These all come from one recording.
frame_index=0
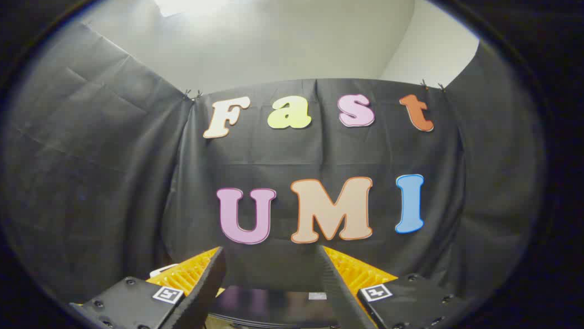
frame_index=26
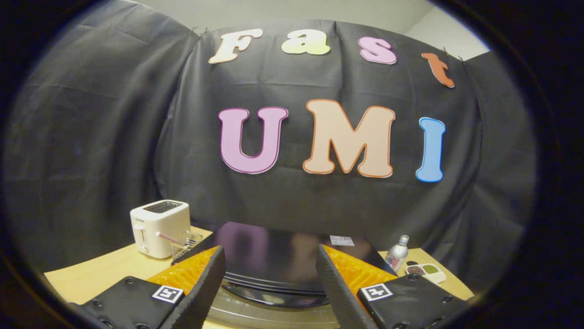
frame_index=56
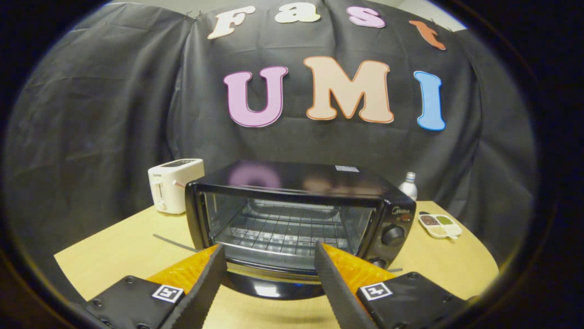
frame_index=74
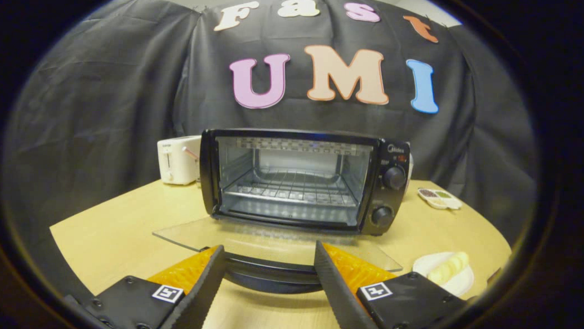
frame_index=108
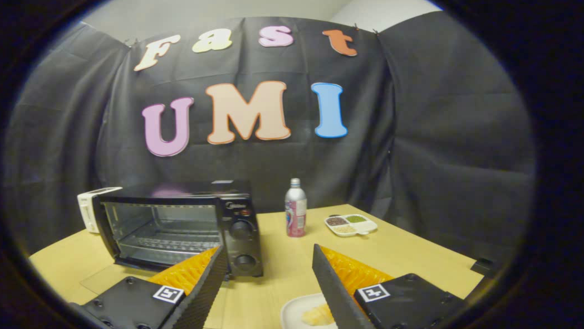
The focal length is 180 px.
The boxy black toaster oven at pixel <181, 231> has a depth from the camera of 40.3 cm.
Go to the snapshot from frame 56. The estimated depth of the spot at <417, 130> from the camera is 62.6 cm.
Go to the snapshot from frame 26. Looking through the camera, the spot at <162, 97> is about 65.0 cm away.
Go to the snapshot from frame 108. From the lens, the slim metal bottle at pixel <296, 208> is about 50.6 cm away.
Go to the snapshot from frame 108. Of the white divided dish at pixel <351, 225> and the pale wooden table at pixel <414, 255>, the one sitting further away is the white divided dish.
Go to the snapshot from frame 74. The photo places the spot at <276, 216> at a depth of 31.6 cm.
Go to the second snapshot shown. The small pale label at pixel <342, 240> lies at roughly 35.2 cm from the camera.
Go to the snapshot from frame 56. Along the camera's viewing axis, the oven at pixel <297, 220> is 42.5 cm out.
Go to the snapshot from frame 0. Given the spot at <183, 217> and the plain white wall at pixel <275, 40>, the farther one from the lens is the plain white wall at pixel <275, 40>.
